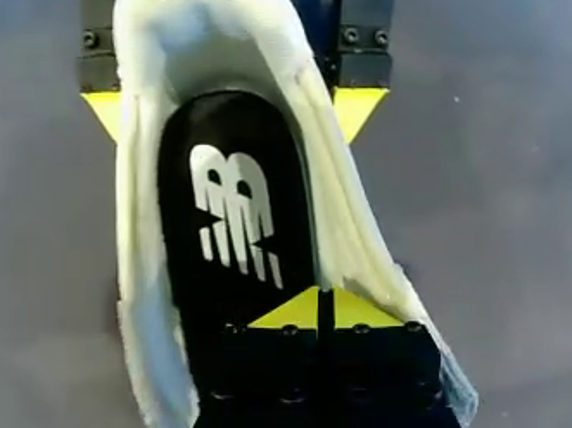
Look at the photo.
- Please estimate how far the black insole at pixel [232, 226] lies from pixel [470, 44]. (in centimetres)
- About 17.9 centimetres, straight-line.
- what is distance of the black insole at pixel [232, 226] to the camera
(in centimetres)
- Depth: 13.5 centimetres.
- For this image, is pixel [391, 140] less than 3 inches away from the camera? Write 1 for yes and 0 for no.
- 0
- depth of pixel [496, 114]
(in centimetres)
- Around 18.7 centimetres.
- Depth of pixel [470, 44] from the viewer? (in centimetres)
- Depth: 18.7 centimetres.
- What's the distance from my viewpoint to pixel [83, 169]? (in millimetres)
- Roughly 178 millimetres from the viewpoint.
